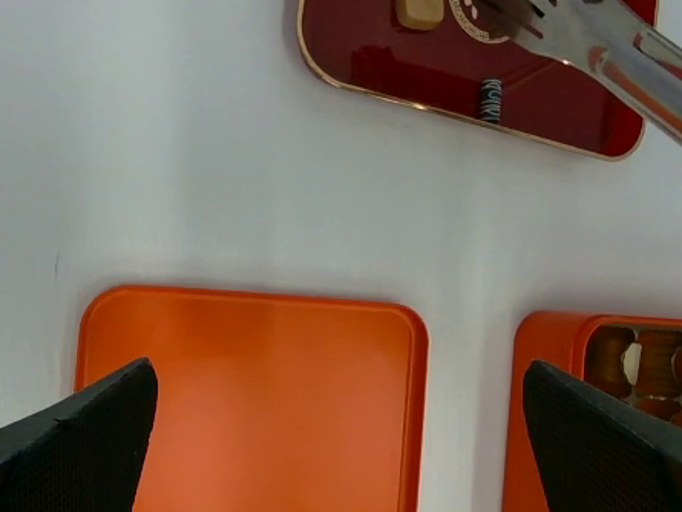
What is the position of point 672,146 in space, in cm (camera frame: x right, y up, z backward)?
(23.7, 7.8, -43.1)

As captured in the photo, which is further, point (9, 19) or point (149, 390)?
point (9, 19)

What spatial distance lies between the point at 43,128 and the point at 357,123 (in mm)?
160

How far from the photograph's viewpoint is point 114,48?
30.0 centimetres

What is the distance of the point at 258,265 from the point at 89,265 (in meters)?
0.083

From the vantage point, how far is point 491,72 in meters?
0.375

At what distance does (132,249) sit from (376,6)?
19.0cm

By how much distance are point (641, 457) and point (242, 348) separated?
0.247 meters

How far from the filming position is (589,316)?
335 millimetres

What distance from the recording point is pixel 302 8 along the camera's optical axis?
1.054 feet

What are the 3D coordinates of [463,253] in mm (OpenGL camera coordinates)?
(74, 1, -366)

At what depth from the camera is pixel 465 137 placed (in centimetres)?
36.9

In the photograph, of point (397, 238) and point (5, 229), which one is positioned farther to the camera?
point (397, 238)

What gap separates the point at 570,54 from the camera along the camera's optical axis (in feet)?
0.859

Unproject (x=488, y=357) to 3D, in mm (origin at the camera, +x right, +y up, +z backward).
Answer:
(91, -64, -369)

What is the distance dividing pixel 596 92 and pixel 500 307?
0.529 feet

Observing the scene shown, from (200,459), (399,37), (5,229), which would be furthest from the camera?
(399,37)

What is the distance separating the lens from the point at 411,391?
348mm

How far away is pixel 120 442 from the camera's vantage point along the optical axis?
0.405 feet

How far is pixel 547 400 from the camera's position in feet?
0.427

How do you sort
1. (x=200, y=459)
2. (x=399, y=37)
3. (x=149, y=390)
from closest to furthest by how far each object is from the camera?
(x=149, y=390)
(x=200, y=459)
(x=399, y=37)

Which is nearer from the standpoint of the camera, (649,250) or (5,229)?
(5,229)

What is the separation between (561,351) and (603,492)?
9.77 inches
